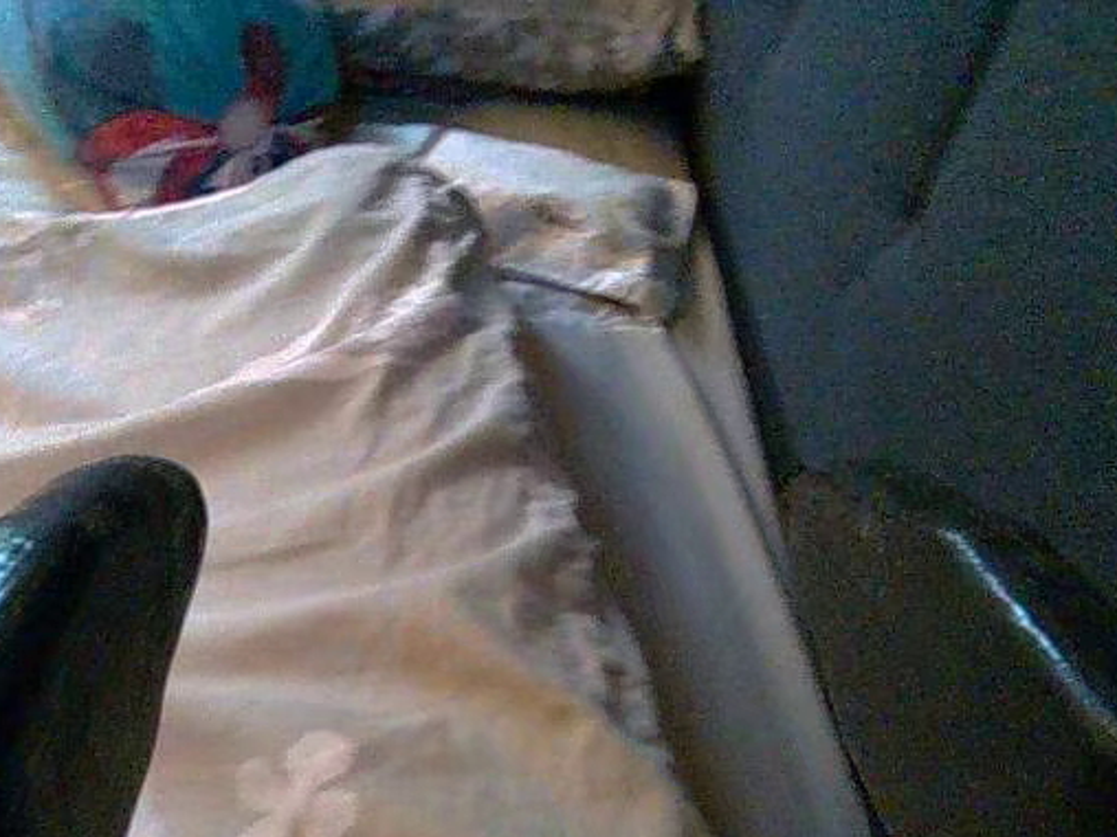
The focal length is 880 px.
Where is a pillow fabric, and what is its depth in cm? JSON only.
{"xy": [177, 97], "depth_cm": 58.4}
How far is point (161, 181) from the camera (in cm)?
62.2
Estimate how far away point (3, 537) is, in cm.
6.9
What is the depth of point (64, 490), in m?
0.08
